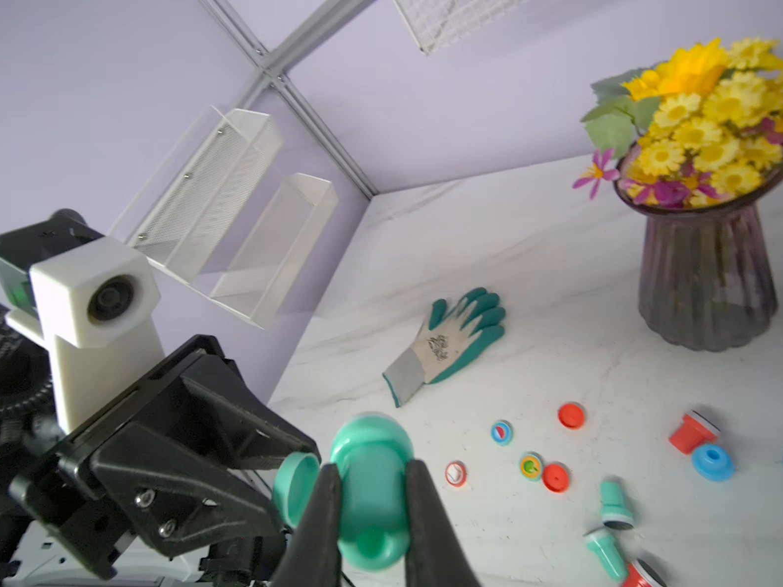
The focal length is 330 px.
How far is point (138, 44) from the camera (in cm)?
60.8
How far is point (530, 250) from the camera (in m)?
0.55
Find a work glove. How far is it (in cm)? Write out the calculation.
Location: (456, 333)
Opposite edges: (383, 376), (498, 303)
Span in the image = sqrt((498 - 383)**2 + (376 - 303)**2) = 136 px
Physical span ~ 22.4 cm
Depth = focal length * physical span / span in the image = 330 * 22.4 / 136 = 54.4 cm
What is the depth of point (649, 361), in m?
0.37
